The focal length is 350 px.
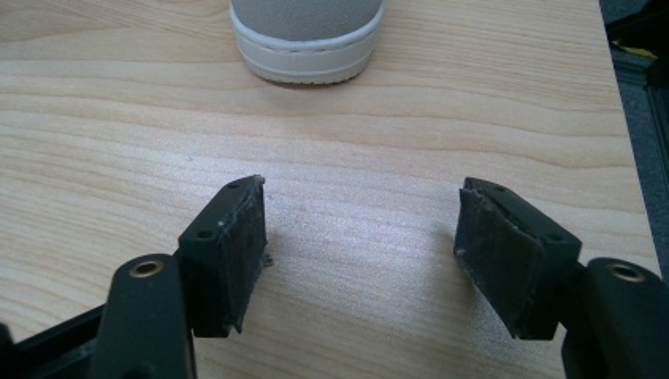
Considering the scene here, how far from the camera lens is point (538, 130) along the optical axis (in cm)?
13.0

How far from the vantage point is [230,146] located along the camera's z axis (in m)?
0.125

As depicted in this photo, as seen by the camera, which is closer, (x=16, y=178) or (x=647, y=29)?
(x=16, y=178)

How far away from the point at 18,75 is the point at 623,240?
234 millimetres

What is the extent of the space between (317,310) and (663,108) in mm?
1297

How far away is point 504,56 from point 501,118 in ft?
0.119

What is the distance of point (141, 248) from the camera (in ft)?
0.348

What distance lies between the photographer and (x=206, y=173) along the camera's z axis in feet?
0.391

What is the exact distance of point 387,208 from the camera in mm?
114

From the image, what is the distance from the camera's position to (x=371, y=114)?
0.436 feet

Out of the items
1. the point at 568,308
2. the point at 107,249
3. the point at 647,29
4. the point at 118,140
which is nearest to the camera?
the point at 568,308

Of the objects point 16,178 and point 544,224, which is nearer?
point 544,224

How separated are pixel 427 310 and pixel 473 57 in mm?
110

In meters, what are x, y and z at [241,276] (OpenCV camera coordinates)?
(-0.019, 0.018, 0.072)

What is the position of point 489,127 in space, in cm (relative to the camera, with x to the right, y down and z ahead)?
(5.9, -2.3, 13.0)

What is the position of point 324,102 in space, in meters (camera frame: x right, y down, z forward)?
(-0.004, -0.034, 0.136)

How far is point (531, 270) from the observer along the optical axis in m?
0.064

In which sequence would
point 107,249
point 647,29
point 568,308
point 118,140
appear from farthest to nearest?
point 647,29 → point 118,140 → point 107,249 → point 568,308

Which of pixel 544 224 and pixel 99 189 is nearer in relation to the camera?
pixel 544 224

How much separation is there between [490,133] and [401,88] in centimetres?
3.9

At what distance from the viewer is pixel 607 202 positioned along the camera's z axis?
0.379 ft

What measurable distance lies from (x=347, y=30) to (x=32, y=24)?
5.88 inches

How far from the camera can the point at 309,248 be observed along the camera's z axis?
0.107 m
